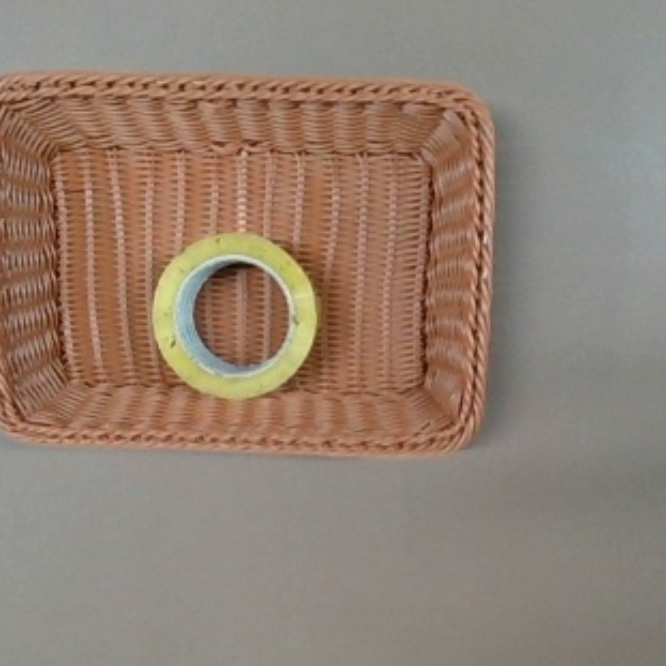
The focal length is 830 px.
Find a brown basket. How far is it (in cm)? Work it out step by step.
Location: (103, 170)
Edge pixels: (224, 449), (234, 79)
Size in pixels = sqrt((234 - 224)^2 + (449 - 79)^2) = 370 px
Actual size ≈ 24.3 cm
Distance from the camera = focal length * actual size / size in pixels = 830 * 24.3 / 370 = 54.5 cm
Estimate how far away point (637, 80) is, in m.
0.585
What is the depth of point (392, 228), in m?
0.600
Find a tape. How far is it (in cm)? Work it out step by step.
Location: (217, 377)
Edge pixels: (176, 258), (293, 374)
Size in pixels = sqrt((293 - 176)^2 + (374 - 258)^2) = 165 px
Actual size ≈ 11.1 cm
Distance from the camera = focal length * actual size / size in pixels = 830 * 11.1 / 165 = 55.8 cm
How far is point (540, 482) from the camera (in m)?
0.641
